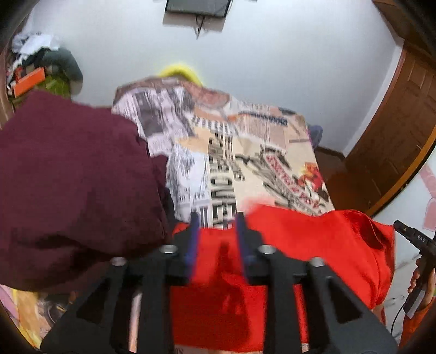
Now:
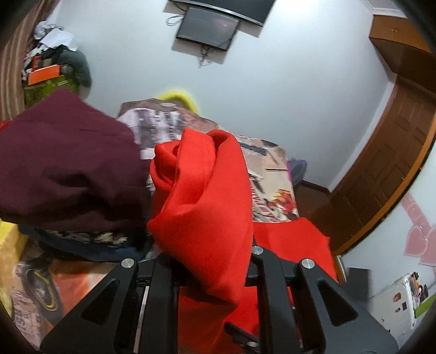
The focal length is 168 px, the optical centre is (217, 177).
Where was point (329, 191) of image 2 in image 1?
[344, 156]
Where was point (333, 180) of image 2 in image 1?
[347, 144]
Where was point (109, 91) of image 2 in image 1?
[102, 79]
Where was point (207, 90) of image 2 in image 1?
[208, 60]
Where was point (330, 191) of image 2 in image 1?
[345, 155]
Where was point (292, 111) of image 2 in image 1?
[301, 75]
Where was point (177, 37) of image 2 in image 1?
[167, 10]
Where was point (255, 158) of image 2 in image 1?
[277, 130]
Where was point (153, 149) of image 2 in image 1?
[159, 134]
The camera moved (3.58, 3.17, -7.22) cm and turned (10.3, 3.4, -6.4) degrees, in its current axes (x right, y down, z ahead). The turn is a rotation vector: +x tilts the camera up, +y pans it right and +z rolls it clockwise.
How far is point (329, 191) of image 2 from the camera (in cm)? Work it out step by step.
In image 1: (344, 156)
Lens distortion: too large to triangulate
Depth ≈ 193.8 cm
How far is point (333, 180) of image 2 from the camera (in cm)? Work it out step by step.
In image 1: (347, 144)
Lens distortion: too large to triangulate
Depth ≈ 184.7 cm
